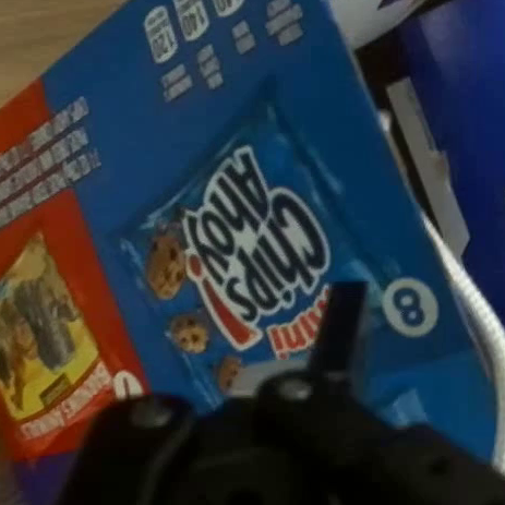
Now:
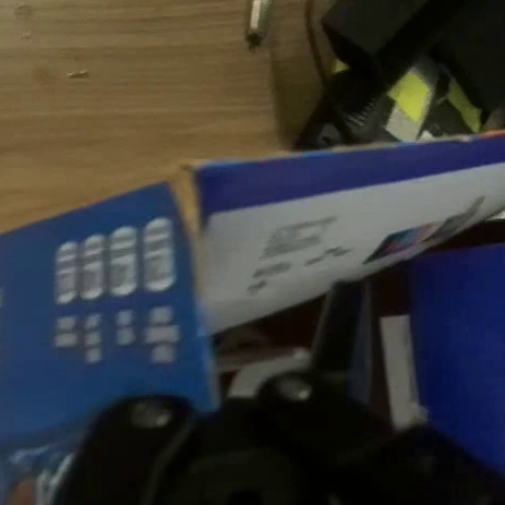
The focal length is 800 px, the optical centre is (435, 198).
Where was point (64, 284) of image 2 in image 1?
[161, 44]
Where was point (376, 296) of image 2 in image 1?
[373, 69]
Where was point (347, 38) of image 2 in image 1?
out of view
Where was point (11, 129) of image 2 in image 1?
out of view
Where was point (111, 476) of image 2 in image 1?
on the gripper
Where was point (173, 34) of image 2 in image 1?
out of view
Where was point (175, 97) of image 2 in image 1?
out of view
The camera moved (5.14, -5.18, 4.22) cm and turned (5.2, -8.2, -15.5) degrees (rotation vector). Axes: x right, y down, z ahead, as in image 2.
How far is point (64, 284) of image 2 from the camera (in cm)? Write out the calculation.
Match in image 1: (161, 44)
Lens distortion: small
With the camera's turn undone = (161, 44) rotated by (-5.2, 8.2, 15.5) degrees = (324, 72)
Disparity in x = 324 − 64 = 260 px
Pixels from centre = 324 − 435 = -111 px
Depth = (focal length × move right − pixels from centre × move ahead) / disparity = (800 × 5.14 − (-111) × 4.22) / 260 = (4112 − (-468.42)) / 260 = 4580.42 / 260 = 17.6 cm
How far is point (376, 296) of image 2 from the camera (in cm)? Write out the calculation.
Match in image 1: (373, 69)
Lens distortion: small
With the camera's turn undone = (373, 69) rotated by (-5.2, 8.2, 15.5) degrees = (513, 145)
Disparity in y = 145 − 296 = -151 px
Pixels from centre = 145 − 198 = -53 px
Depth = (focal length × move down − pixels from centre × move ahead) / disparity = (800 × (-5.18) − (-53) × 4.22) / (-151) = (-4144 − (-223.66)) / (-151) = -3920.34 / (-151) = 26.0 cm
